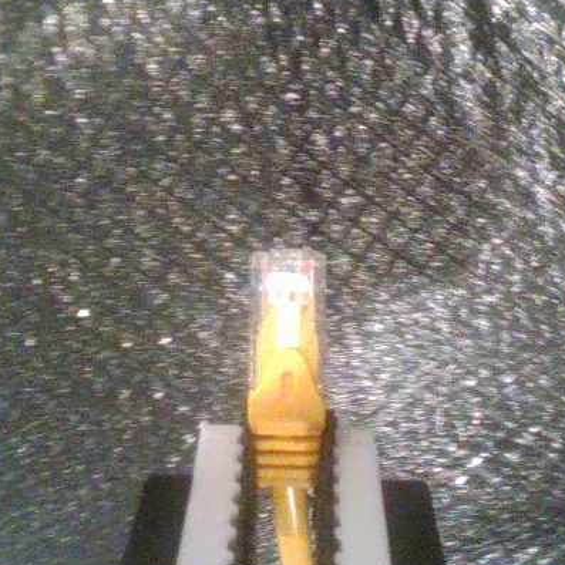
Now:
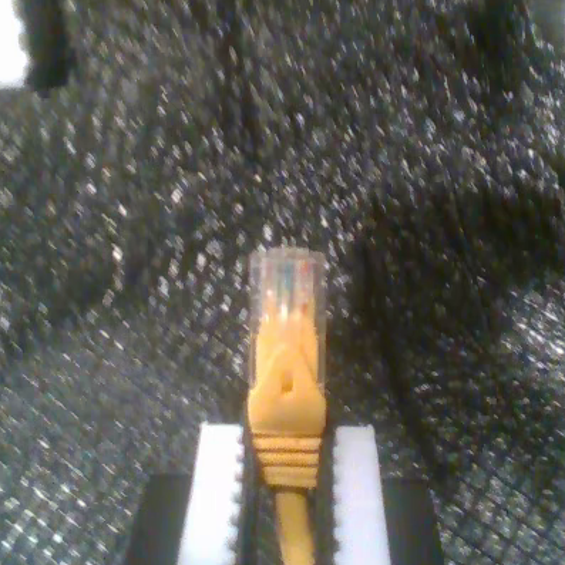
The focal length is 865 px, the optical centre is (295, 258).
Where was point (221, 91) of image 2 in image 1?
out of view
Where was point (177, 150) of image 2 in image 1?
out of view
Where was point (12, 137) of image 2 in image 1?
out of view
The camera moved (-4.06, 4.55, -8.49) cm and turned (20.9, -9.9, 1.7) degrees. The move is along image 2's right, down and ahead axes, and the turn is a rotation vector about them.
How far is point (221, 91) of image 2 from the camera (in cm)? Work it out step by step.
In image 1: out of view, so can't triangulate
Depth ≈ 38.0 cm
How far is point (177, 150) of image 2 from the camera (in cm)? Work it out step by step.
In image 1: out of view, so can't triangulate
Depth ≈ 38.1 cm
